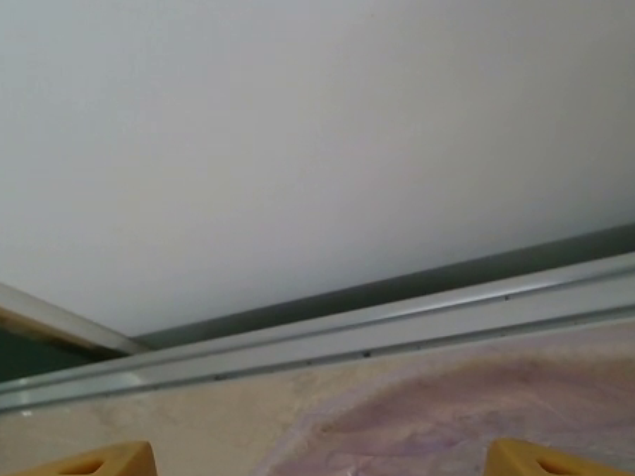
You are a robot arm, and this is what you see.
What depth does the camera see the point at x=590, y=173 at?
Options: 39.5cm | 135.7cm | 251.5cm | 73.2cm
39.5cm
When you look at this picture and think about how far things are from the camera, which would you say is nearer, the point at x=298, y=175 or the point at x=17, y=72?
Options: the point at x=17, y=72 | the point at x=298, y=175
the point at x=17, y=72
What's the z-distance of the point at x=360, y=100 from the camera?
Options: 318.0cm | 35.3cm | 73.5cm | 152.9cm
35.3cm
How far from the camera would you say the point at x=17, y=132 is?
Options: 40.2cm | 19.2cm
40.2cm
distance from camera to the point at x=507, y=326?
Options: 41.6cm | 88.8cm
41.6cm
